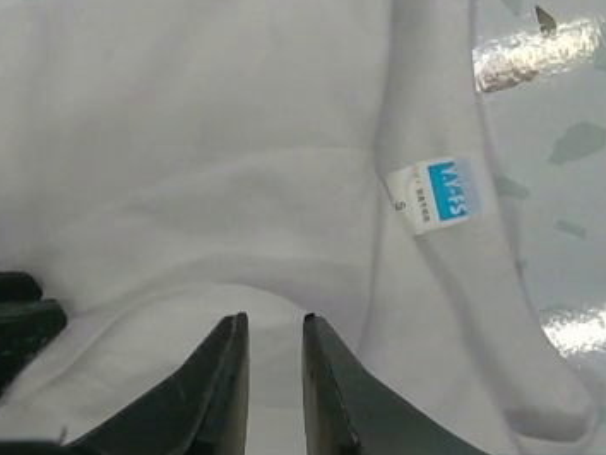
Tell me how far into the scene the spot at pixel (497, 425) sits, measured from the camera. Measure in inches. Use a full sentence.
=> The camera is separated from the spot at pixel (497, 425) by 9.8 inches.
Give me the depth of the spot at pixel (468, 319). Measure in inches. Use a full sentence.
=> Relative to the camera, the spot at pixel (468, 319) sits at a depth of 9.9 inches.
Let me know the depth of the spot at pixel (249, 430). Measure in inches. Use a full sentence.
=> Along the camera's viewing axis, the spot at pixel (249, 430) is 10.6 inches out.
